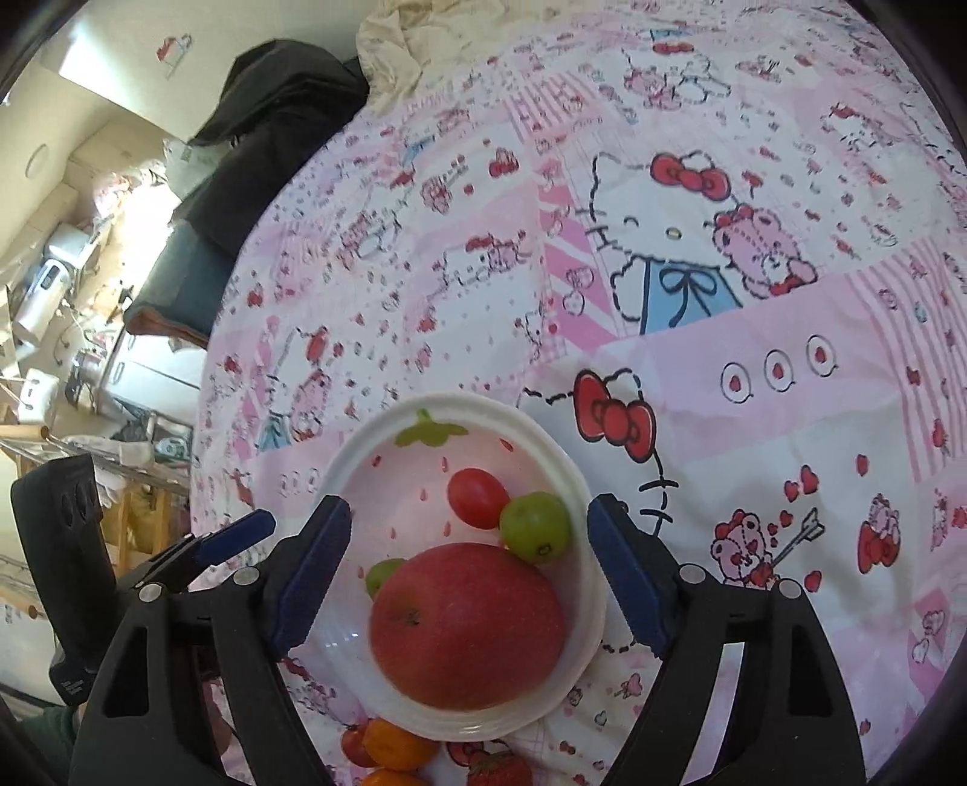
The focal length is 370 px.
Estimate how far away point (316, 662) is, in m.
0.210
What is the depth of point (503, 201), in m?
0.251
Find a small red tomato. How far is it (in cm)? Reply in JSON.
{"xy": [477, 496], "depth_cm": 18.0}
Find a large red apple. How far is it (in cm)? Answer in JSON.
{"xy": [465, 625], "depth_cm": 11.6}
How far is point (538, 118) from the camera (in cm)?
25.7
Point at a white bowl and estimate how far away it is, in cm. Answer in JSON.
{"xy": [567, 478], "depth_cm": 15.7}
